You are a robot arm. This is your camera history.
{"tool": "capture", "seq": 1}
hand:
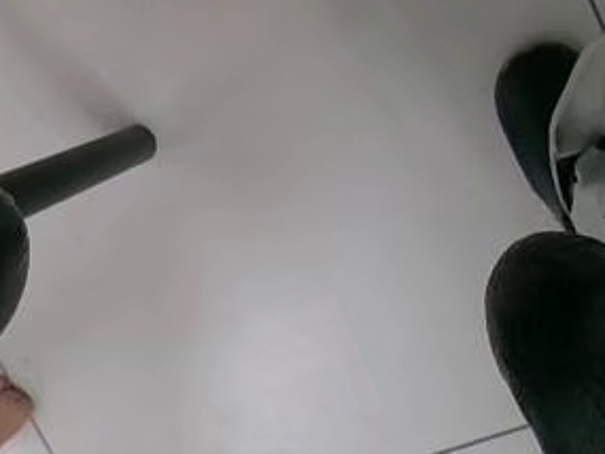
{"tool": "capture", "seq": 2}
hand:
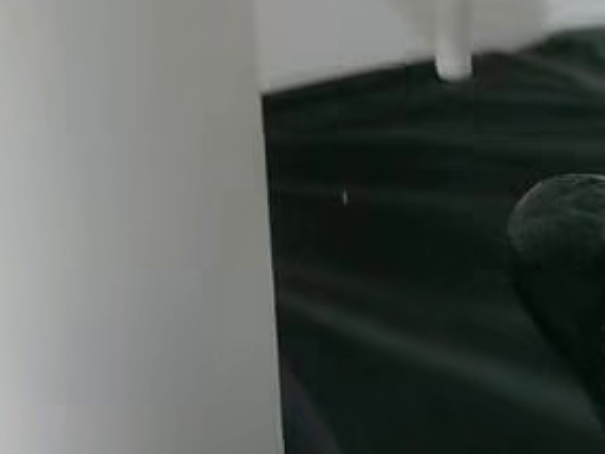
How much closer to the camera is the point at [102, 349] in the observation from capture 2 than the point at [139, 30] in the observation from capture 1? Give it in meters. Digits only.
0.564

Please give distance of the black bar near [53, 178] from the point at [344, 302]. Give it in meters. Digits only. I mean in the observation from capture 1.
0.249

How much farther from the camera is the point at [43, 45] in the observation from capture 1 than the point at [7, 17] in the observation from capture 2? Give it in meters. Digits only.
0.588

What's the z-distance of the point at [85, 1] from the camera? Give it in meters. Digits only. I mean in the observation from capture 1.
0.628

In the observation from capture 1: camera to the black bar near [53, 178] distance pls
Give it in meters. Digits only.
0.500

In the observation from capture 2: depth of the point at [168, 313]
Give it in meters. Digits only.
0.060

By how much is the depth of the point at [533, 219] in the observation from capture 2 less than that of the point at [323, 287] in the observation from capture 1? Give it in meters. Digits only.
0.555

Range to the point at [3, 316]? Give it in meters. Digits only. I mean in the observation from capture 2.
0.058

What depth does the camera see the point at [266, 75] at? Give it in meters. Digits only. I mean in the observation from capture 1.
0.613

